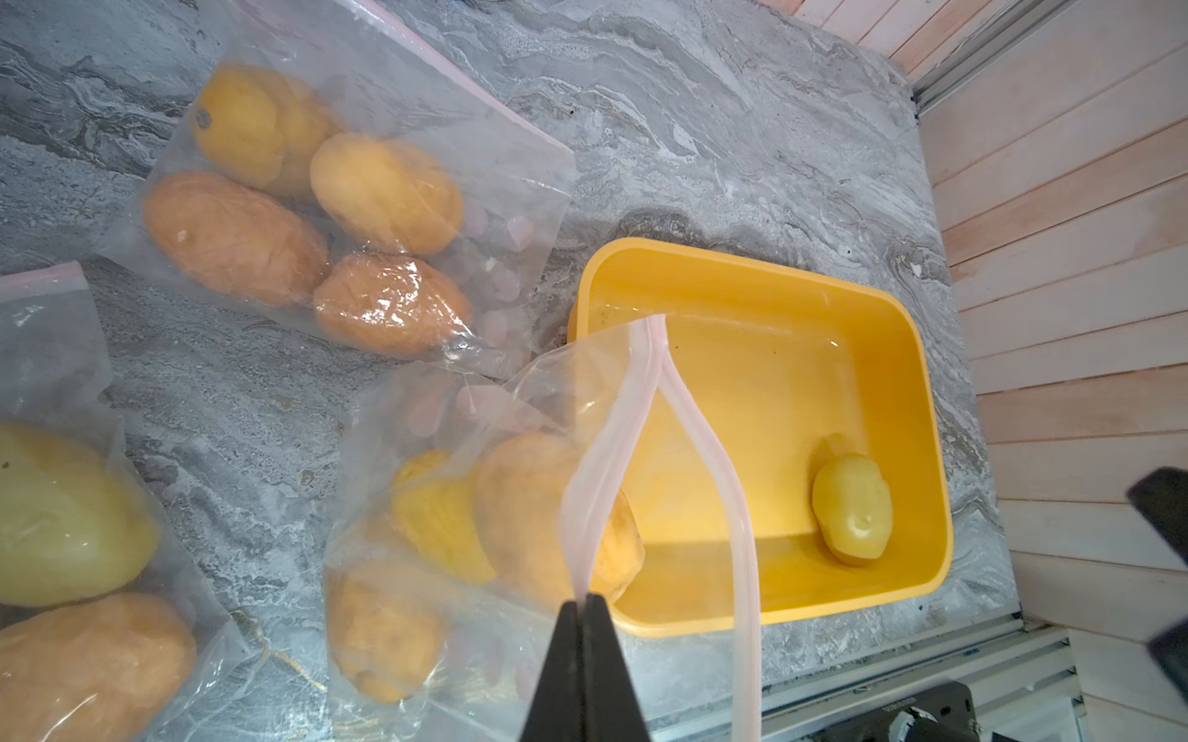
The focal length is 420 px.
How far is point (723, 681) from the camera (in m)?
0.335
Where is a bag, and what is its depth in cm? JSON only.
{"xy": [352, 202], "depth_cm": 22.9}
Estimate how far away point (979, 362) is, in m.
0.577
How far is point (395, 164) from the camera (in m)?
0.238
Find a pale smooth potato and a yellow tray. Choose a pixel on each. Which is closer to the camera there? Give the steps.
Pale smooth potato: at (229, 235), depth ~ 21.8 cm
Yellow tray: at (798, 351), depth ~ 42.3 cm
Comparison: 21.8 < 42.3
Answer: pale smooth potato
